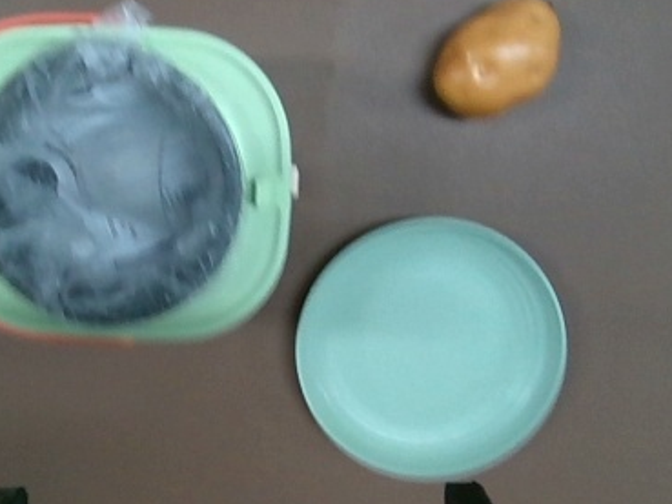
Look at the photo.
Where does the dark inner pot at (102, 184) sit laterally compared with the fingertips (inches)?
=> Left by 3.2 inches
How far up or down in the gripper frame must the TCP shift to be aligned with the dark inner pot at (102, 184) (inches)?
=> Up by 2.1 inches
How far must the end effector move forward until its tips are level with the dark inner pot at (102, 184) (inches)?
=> 7.6 inches
